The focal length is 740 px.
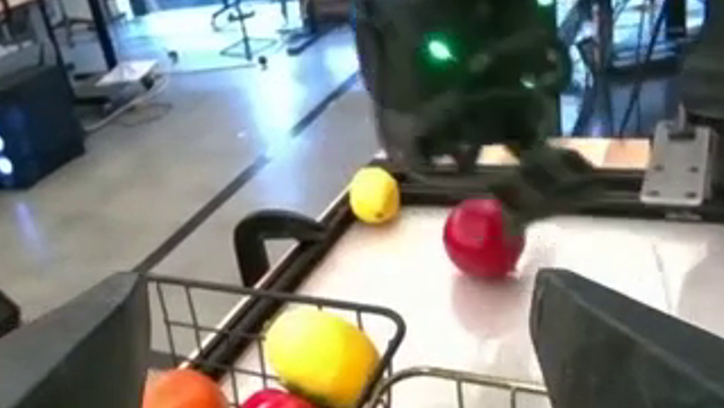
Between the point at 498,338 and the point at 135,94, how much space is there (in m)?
4.223

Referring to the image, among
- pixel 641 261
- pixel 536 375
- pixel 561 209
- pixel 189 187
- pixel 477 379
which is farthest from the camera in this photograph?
pixel 189 187

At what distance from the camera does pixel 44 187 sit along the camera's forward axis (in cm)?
341.2

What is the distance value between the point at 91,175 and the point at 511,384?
132.81 inches

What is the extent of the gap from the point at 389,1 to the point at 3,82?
342.6cm

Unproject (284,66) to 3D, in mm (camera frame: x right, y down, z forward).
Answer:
(-491, -861, 4561)

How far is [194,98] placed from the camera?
168.57 inches

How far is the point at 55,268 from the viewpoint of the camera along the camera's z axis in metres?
2.656

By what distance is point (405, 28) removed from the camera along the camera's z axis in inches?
16.43

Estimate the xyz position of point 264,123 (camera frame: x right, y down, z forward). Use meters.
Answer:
(-0.506, -0.413, 3.729)

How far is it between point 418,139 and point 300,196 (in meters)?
2.452

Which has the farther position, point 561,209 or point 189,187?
point 189,187

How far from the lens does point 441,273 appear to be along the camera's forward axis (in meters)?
0.702

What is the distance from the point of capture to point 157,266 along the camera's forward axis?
2559mm

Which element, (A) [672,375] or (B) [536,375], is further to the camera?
(B) [536,375]

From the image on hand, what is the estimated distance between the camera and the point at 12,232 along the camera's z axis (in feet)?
9.773

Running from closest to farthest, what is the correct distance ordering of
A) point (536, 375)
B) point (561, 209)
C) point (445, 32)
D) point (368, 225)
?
point (445, 32)
point (561, 209)
point (536, 375)
point (368, 225)

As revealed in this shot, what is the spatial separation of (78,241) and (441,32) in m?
2.692

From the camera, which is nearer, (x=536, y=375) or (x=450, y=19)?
(x=450, y=19)

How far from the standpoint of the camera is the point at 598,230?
2.398 ft

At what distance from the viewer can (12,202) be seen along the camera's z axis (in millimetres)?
3289

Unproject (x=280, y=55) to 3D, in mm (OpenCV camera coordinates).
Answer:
(-548, -984, 4808)

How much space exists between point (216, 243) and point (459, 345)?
2.137 m
